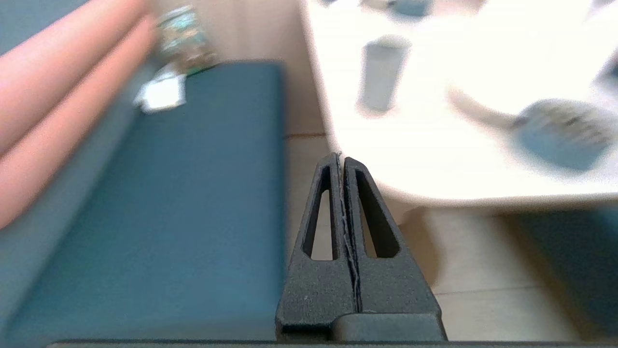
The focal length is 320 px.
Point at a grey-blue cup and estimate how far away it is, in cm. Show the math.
Position in the image: (385, 52)
Endpoints: (363, 66), (398, 77)
Apparent size = √((398 - 363)² + (77 - 66)²) = 37 px
Actual size ≈ 6.2 cm
Distance = focal length × actual size / apparent size = 320 × 6.2 / 37 = 53.6 cm
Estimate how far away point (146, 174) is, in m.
0.84
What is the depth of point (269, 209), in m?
0.75
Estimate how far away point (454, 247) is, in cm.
117.8
